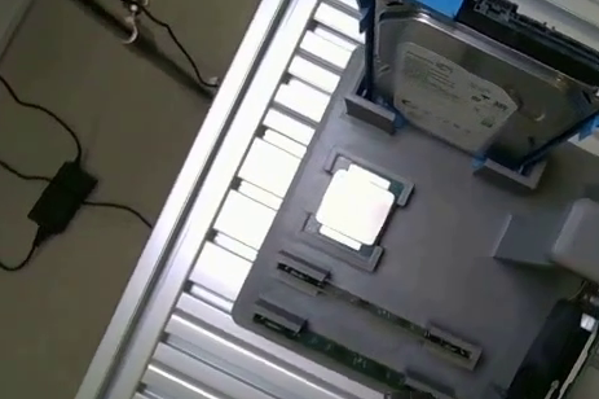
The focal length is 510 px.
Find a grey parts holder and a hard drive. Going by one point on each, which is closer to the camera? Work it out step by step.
Grey parts holder: at (415, 308), depth: about 34.4 cm
Hard drive: at (502, 87), depth: about 21.8 cm
Comparison: 21.8 < 34.4
Closer: hard drive
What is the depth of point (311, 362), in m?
0.35
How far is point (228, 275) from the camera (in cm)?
35.4
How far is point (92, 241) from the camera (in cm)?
121.6
